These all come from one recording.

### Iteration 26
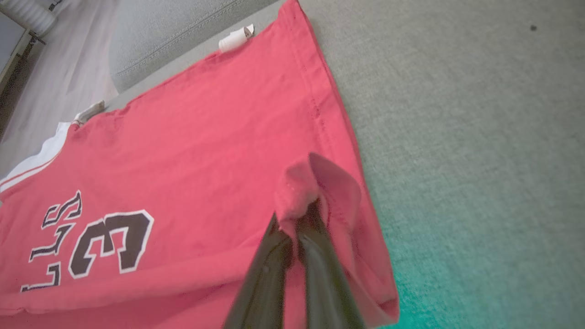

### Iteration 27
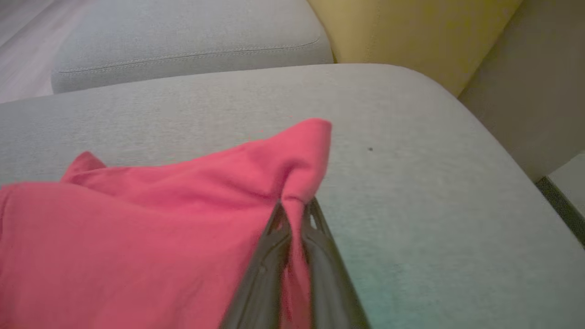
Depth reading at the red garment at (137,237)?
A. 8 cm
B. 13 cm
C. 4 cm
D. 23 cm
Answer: B
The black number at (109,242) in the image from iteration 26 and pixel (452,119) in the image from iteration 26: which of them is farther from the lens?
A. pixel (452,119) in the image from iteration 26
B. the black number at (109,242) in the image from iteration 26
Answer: B
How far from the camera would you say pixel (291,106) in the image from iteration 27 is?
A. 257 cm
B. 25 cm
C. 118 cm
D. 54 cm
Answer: B
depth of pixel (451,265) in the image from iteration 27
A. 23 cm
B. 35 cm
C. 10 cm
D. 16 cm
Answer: D
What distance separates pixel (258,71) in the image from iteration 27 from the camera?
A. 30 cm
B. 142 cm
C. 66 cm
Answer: A
